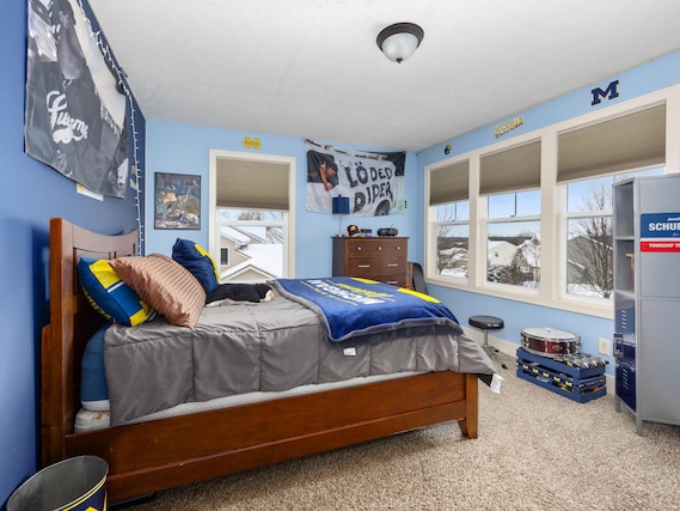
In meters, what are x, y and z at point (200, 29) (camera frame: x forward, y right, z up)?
(2.12, -0.86, 1.39)

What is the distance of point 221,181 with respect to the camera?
3980 millimetres

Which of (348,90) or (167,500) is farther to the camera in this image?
(348,90)

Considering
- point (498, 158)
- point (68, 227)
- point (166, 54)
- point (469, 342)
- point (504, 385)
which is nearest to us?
point (68, 227)

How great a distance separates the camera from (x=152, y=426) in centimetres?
141

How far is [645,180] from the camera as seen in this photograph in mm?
2144

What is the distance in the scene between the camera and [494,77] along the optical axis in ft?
9.05

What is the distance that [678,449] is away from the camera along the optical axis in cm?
198

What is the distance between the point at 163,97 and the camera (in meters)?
3.08

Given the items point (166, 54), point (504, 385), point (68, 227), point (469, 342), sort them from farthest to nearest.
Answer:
1. point (504, 385)
2. point (166, 54)
3. point (469, 342)
4. point (68, 227)

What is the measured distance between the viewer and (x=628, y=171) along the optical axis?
107 inches

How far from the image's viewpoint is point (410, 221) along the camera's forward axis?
16.4 ft

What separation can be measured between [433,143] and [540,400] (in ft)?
10.5

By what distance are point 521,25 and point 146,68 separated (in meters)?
2.59

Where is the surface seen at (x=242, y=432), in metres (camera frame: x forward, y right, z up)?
(1.55, -0.44, -0.80)

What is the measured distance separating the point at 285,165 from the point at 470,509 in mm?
3723

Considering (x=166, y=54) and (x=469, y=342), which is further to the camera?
(x=166, y=54)

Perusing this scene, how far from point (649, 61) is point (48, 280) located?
12.8ft

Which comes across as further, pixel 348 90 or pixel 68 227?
pixel 348 90

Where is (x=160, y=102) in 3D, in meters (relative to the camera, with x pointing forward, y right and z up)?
(3.18, -1.67, 1.42)

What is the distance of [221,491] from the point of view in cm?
159

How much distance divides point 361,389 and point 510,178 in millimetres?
2856

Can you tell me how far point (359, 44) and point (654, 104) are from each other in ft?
7.01
